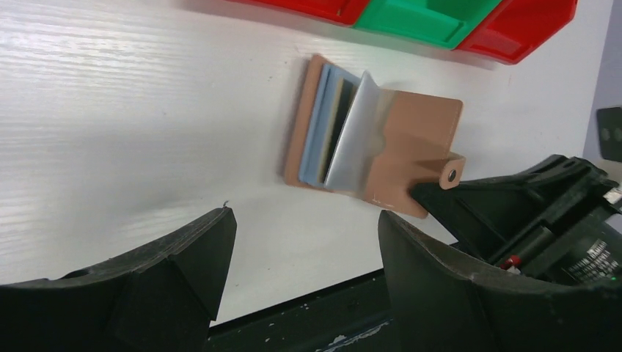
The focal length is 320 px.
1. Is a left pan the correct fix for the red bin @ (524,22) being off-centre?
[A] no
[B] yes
A
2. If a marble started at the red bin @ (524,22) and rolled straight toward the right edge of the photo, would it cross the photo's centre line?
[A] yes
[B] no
B
